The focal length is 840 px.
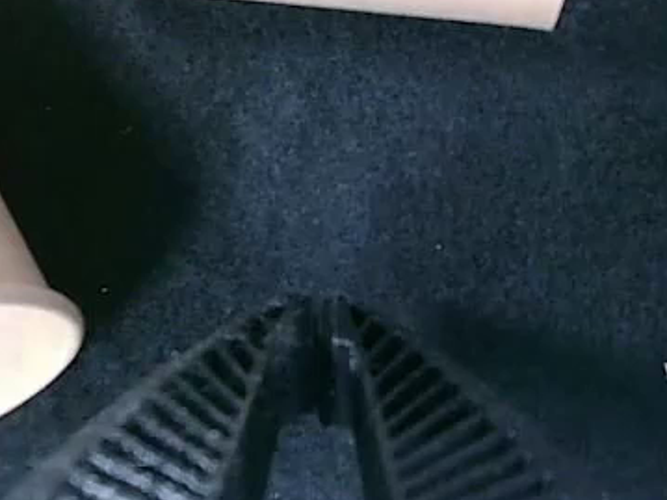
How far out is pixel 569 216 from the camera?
159mm

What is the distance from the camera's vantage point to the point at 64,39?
191mm

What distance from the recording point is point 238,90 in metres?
0.18

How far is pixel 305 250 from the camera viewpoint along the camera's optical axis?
17.6 cm

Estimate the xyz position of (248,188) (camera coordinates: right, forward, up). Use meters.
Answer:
(-0.018, 0.179, 0.013)

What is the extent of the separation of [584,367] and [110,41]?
12.2 centimetres

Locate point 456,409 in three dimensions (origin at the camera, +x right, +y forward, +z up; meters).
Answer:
(0.015, 0.106, -0.020)

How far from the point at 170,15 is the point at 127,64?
0.048ft

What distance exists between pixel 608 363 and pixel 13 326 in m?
0.11

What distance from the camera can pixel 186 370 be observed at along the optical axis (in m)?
0.11

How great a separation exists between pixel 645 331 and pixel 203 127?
0.10m

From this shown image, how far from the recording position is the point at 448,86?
164mm

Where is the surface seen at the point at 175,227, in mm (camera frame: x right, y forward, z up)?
(-34, 185, 5)

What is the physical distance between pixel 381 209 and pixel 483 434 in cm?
7.5

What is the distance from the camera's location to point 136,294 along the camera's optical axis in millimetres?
189

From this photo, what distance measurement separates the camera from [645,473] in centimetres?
15.8

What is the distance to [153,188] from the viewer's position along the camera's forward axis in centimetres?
18.6

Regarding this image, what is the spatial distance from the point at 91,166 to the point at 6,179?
0.02 metres
